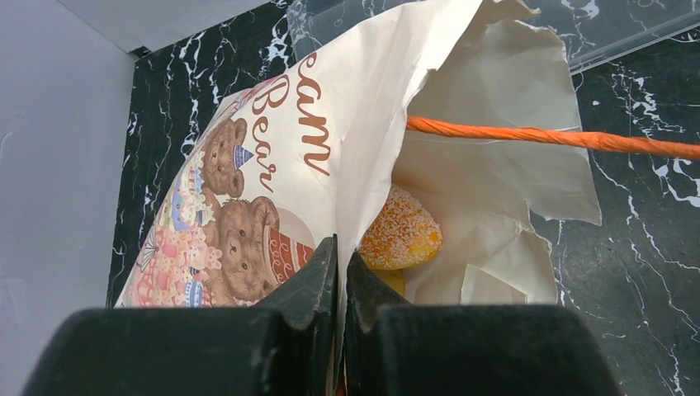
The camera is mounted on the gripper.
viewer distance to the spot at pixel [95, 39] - 0.53 metres
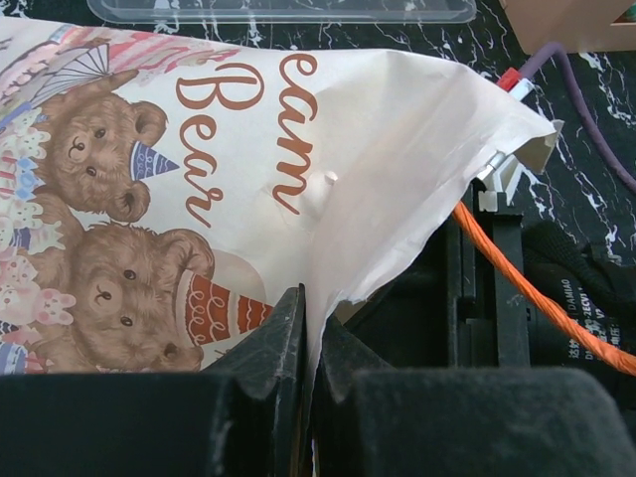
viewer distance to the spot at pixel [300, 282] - 0.14 metres
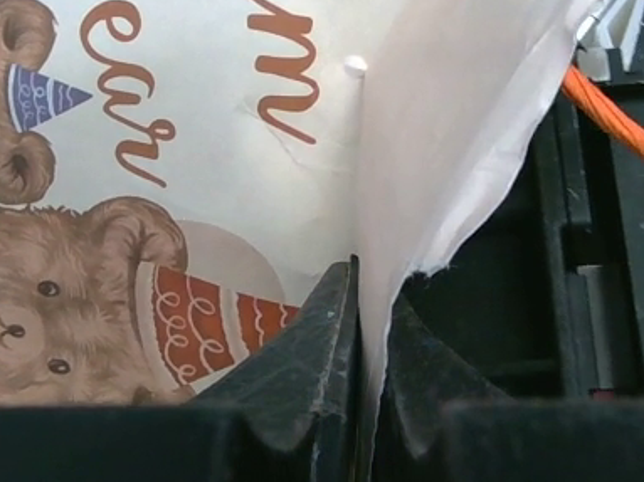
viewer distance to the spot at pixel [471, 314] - 0.16 metres
